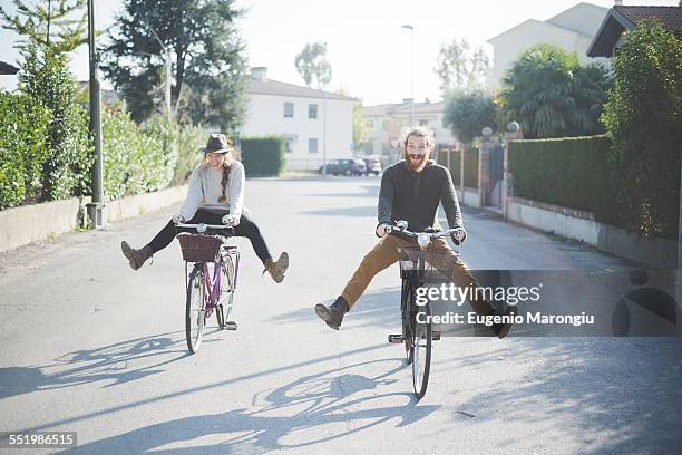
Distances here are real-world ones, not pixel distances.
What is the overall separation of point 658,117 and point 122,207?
14629 millimetres

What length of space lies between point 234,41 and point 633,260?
34858 mm

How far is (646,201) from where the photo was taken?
1221 cm

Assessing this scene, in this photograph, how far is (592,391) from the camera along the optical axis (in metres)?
6.18

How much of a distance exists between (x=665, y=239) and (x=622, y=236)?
71.1 inches

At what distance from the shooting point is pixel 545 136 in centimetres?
3341

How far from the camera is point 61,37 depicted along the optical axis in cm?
3503

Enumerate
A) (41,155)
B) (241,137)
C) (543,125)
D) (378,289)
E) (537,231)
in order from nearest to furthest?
(378,289) < (41,155) < (537,231) < (543,125) < (241,137)

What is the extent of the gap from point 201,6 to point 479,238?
30.0 meters

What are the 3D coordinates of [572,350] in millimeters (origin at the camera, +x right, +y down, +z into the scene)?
(2044, 1088, 7598)

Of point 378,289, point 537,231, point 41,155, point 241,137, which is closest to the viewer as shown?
point 378,289

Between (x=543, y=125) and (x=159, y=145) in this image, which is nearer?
(x=159, y=145)

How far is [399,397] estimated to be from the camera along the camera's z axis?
6.00 m

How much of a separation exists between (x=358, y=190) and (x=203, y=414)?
3818 cm

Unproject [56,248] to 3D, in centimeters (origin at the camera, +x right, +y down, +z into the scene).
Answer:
(-510, 37, 1538)

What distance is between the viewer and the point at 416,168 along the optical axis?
669 centimetres

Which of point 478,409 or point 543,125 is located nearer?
point 478,409

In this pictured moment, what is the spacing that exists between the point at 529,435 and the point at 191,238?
3433 millimetres

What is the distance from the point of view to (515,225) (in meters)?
21.5

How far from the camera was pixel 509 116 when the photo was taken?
34.2 meters

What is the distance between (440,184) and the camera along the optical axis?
21.9ft

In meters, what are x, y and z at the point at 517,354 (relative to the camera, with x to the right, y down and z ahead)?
(1.53, 1.10, 7.46)

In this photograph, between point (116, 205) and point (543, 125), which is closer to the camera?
point (116, 205)
